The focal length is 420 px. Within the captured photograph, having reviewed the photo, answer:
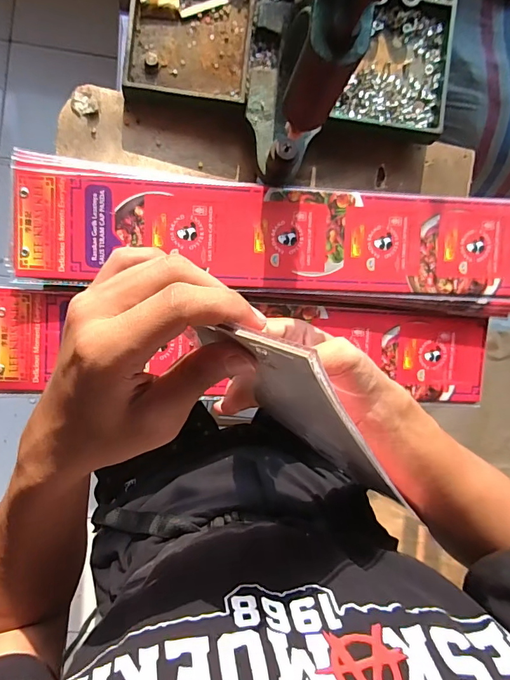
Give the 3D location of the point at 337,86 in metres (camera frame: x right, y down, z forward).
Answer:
(0.059, -0.190, 0.342)

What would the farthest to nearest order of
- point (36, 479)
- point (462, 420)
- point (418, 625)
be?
1. point (462, 420)
2. point (418, 625)
3. point (36, 479)

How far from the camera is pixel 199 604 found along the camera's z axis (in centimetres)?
23.8

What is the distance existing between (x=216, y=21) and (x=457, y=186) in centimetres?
34.6

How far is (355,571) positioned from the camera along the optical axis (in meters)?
0.277

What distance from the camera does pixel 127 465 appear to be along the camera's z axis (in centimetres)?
53.7

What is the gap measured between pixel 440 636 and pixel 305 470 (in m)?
0.302

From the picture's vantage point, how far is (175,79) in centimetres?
47.8

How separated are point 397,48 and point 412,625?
58.1cm

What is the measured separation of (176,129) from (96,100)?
0.300 feet

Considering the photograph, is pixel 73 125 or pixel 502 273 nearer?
pixel 73 125

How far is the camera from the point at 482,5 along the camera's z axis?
3.507ft

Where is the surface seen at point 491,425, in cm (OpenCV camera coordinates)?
(66.6, 25.2, 126.4)

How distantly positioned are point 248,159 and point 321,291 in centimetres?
17.5

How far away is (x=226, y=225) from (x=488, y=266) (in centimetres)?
31.1

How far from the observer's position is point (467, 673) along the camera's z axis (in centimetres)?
20.8

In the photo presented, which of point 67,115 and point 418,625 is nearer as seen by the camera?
point 418,625

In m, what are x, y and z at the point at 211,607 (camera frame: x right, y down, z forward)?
(-0.027, 0.159, 0.234)

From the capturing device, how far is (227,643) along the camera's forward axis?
20.7 cm

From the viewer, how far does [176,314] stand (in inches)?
6.60

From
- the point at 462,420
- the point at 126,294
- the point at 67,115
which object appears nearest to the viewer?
the point at 126,294

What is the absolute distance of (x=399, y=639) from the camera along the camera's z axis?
0.219 metres
